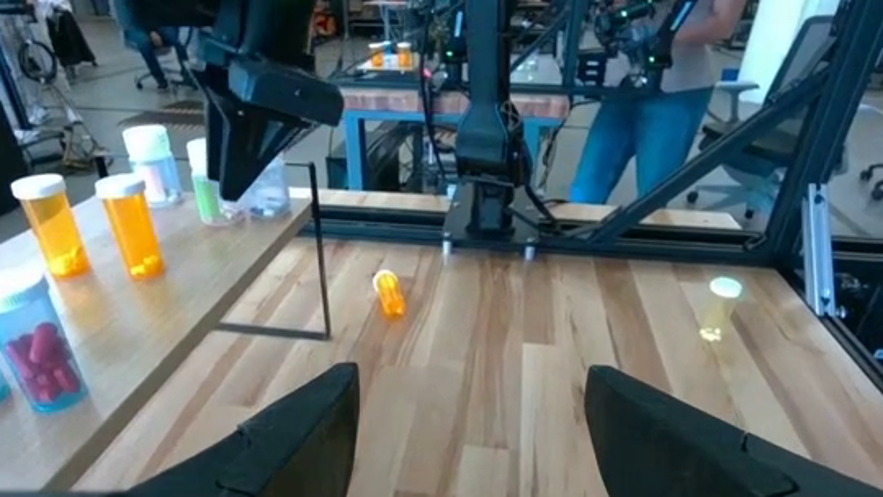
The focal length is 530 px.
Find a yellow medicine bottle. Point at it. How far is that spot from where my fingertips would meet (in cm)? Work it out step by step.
Where the fingertips would meet: at (484, 391), depth ≈ 11.0 cm
Yellow medicine bottle: at (121, 188), depth ≈ 31.8 cm
Ahead = object depth − fingertip depth = 31.8 − 11.0 = 20.8 cm
Right of the fingertips ≈ -19.9 cm
Down from the fingertips ≈ -8.6 cm
Total distance = √(ahead² + right² + down²) = √(20.8² + (-19.9)² + (-8.6)²) = 30.0 cm
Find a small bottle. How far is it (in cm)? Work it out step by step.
Pixel: (41, 195)
Edge pixels: (35, 176), (65, 277)
Size in the image = √((65 − 35)² + (277 − 176)²) = 105 px
Actual size ≈ 6.5 cm
Depth = focal length × actual size / size in the image = 530 × 6.5 / 105 = 32.8 cm
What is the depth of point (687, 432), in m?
0.076
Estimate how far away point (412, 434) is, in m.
0.428
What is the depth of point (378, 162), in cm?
201.4
